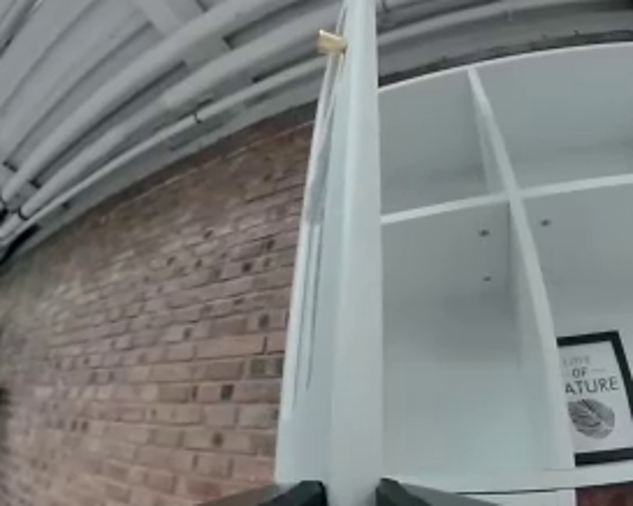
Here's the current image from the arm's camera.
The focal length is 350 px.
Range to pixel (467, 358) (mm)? Close to 525 mm.
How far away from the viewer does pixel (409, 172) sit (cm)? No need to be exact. Looks like 77 cm.
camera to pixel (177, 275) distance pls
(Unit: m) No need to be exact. Depth: 1.17 m.
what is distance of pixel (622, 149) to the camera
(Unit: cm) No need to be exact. About 60 cm.
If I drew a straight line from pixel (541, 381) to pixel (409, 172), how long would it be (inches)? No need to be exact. 22 in
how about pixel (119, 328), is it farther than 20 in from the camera yes
